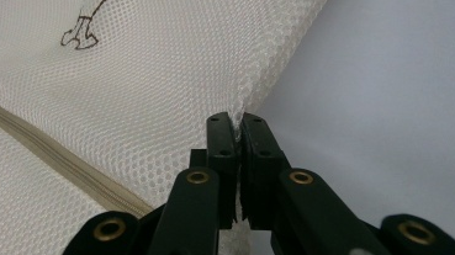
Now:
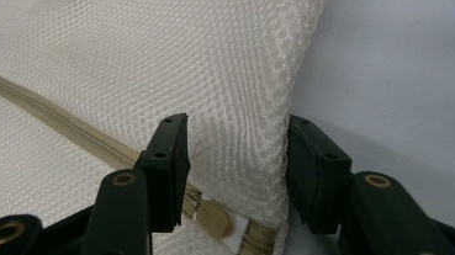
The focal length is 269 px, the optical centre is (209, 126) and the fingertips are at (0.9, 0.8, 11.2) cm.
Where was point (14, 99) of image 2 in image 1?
[6, 126]
